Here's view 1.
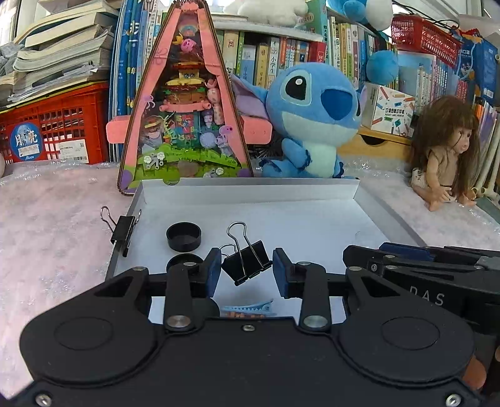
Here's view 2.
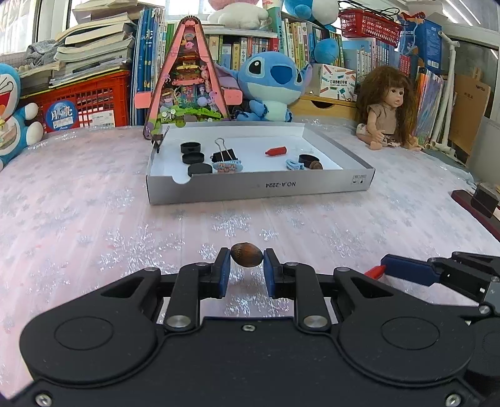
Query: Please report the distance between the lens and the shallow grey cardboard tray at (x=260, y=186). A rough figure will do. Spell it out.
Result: twenty-six centimetres
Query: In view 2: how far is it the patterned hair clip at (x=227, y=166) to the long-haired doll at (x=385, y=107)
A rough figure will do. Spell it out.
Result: fifty centimetres
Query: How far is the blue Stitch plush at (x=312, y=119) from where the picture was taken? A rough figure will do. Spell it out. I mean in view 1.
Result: twenty-seven centimetres
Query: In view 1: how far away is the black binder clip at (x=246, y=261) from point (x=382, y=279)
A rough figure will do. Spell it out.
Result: ten centimetres
